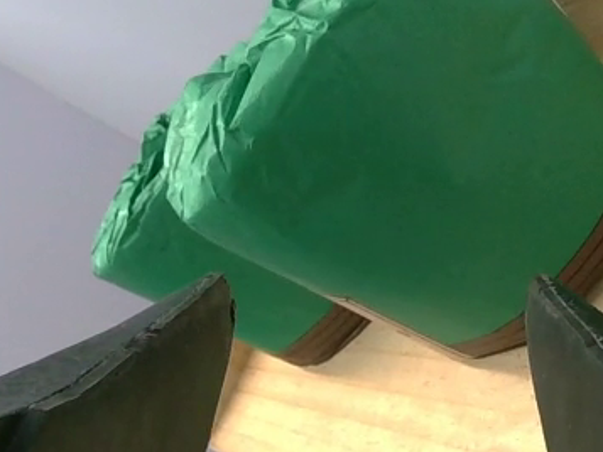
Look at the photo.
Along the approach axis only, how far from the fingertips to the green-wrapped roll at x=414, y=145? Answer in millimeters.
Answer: 35 millimetres
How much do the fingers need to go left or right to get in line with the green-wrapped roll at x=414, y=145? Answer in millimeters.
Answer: right 9 millimetres
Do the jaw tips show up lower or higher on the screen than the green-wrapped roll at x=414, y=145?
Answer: lower
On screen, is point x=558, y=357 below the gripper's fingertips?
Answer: yes
